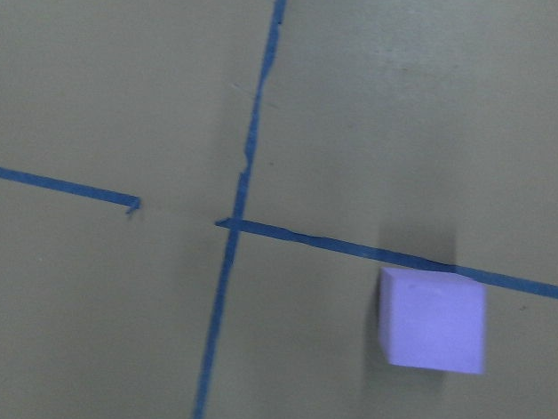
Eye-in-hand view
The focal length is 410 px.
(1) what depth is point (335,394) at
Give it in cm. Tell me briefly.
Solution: I'd estimate 33.9 cm.
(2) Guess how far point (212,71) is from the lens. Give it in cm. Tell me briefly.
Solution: Somewhere near 36.0 cm.
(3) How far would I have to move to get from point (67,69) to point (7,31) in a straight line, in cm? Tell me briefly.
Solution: Around 7.3 cm.
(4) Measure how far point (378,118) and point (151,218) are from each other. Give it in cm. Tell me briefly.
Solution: 21.3 cm or so.
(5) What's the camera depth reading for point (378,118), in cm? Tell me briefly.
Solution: The camera is 34.2 cm from point (378,118).
